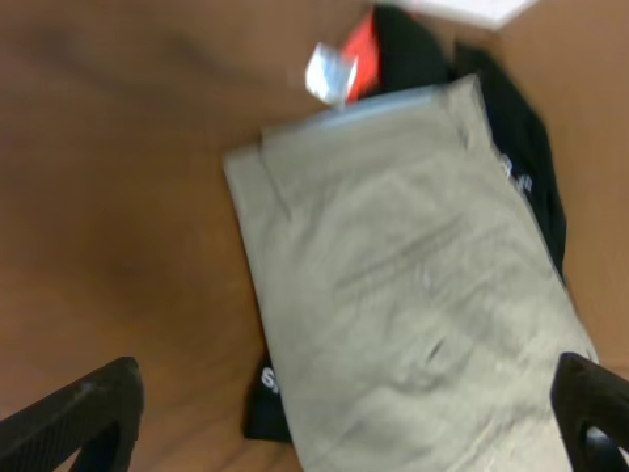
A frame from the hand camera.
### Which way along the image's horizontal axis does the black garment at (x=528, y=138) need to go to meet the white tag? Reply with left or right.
Left.

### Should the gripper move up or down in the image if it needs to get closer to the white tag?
Up.

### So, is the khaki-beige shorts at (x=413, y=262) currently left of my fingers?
No.

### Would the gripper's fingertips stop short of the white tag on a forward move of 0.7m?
No.

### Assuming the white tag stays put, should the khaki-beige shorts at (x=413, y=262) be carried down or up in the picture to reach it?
Up.

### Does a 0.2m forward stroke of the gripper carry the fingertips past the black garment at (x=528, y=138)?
No.

